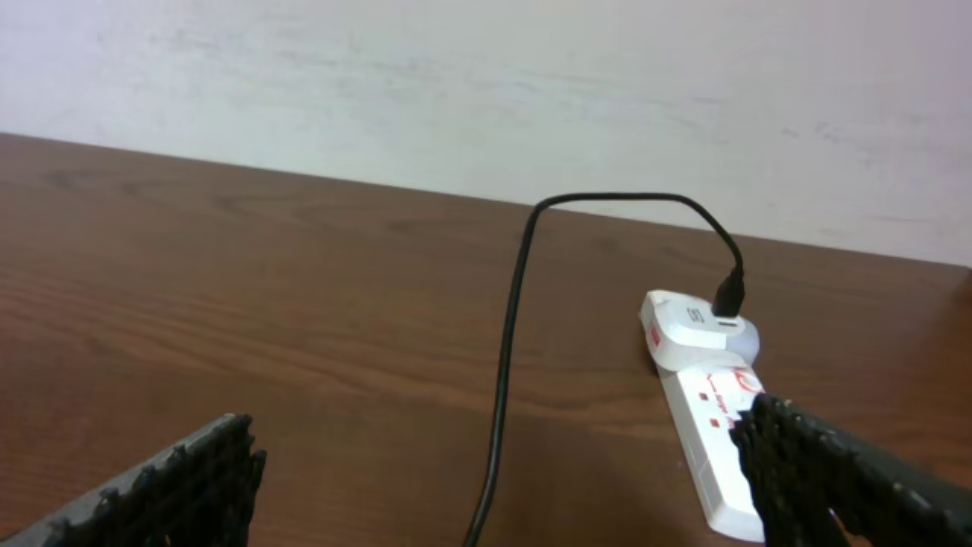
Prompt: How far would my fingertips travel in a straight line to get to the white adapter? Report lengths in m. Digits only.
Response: 0.270

